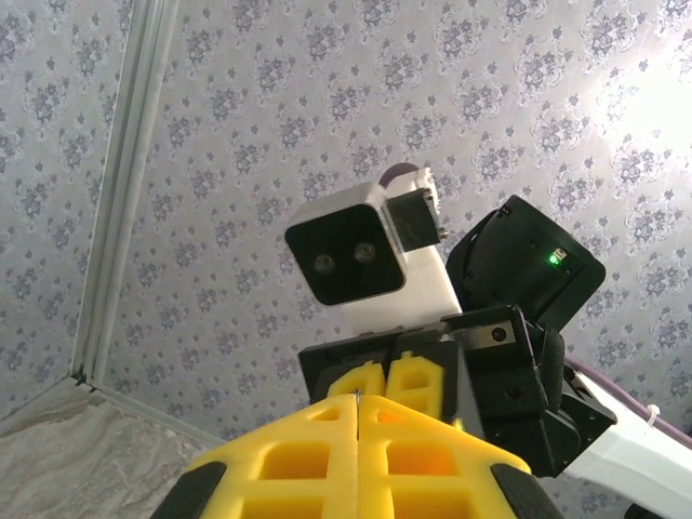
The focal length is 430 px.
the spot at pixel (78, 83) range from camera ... 554 mm.
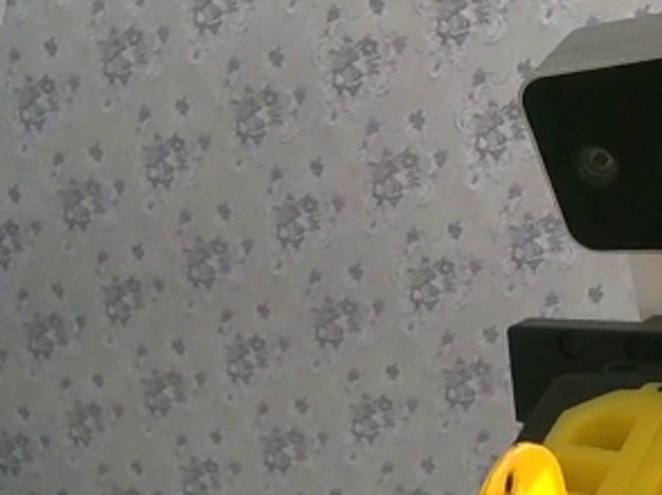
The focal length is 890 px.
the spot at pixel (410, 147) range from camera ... 658 mm.
